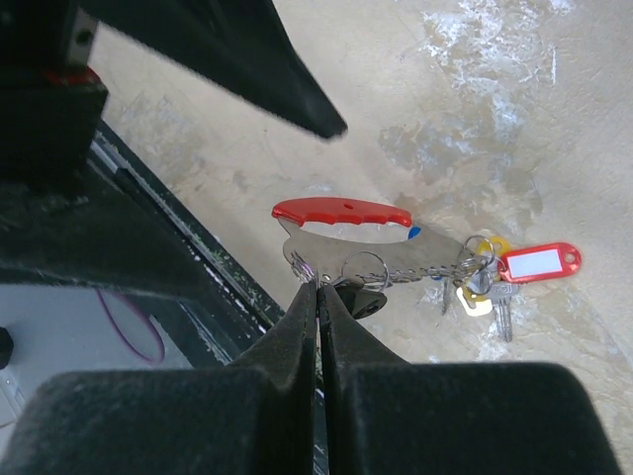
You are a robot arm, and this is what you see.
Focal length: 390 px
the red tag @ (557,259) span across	2.1 cm
